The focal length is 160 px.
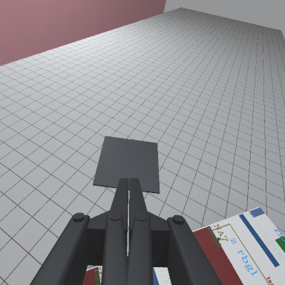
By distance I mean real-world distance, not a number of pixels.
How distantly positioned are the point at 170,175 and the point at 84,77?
29.6 centimetres

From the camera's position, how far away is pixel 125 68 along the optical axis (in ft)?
1.410

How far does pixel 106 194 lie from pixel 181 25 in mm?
954

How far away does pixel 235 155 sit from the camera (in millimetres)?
280

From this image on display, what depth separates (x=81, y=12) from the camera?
0.627 metres

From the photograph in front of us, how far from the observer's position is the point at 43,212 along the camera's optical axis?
169 mm

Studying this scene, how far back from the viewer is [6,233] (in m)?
0.149

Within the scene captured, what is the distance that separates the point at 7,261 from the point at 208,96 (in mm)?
435

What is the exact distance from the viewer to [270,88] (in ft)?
1.575

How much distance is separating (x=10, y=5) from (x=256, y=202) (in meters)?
0.706

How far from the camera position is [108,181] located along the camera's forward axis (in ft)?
0.669

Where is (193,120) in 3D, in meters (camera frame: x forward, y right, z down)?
(0.324, 0.096, -0.042)

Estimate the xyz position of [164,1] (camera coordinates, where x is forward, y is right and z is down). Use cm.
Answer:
(124.1, 15.8, -106.0)

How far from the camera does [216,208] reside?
21.0 centimetres

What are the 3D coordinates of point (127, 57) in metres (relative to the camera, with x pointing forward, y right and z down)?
(0.481, -0.045, -0.252)

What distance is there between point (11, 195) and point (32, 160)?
0.049m

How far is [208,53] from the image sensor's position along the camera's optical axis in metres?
0.612
